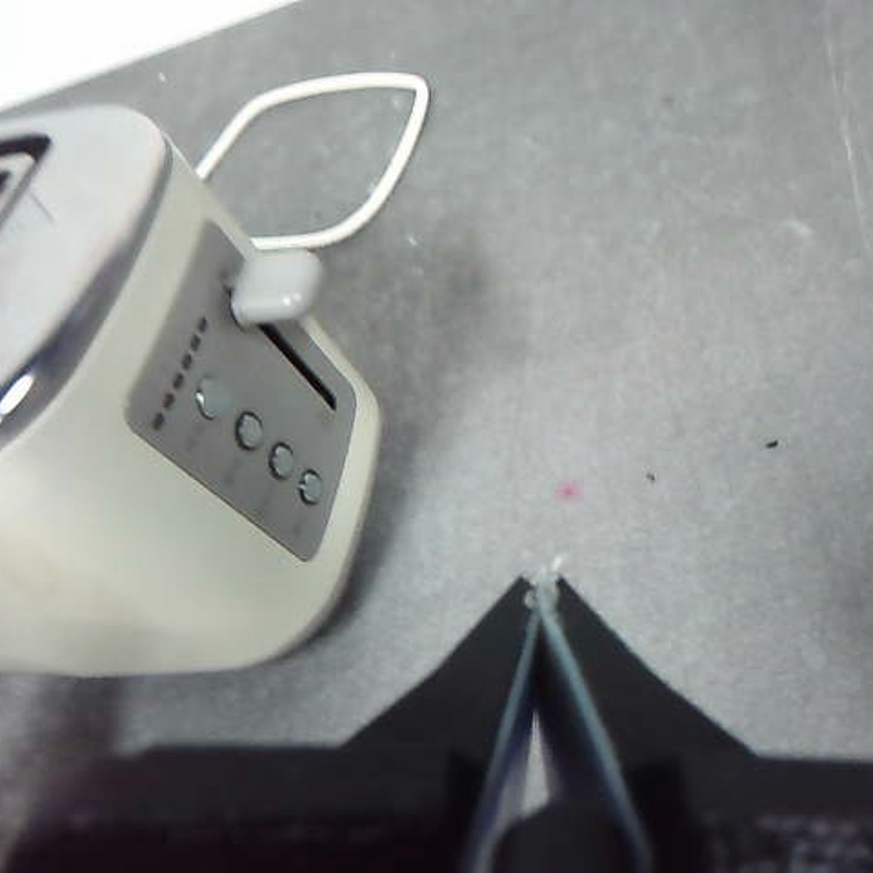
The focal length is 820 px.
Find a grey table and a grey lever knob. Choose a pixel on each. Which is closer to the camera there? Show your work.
Grey table: pixel (833, 326), depth ≈ 36.4 cm
Grey lever knob: pixel (277, 284), depth ≈ 28.0 cm
Comparison: 28.0 < 36.4
Closer to the camera: grey lever knob
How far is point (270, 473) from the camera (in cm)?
29.7
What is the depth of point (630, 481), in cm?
35.3
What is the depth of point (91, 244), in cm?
24.2
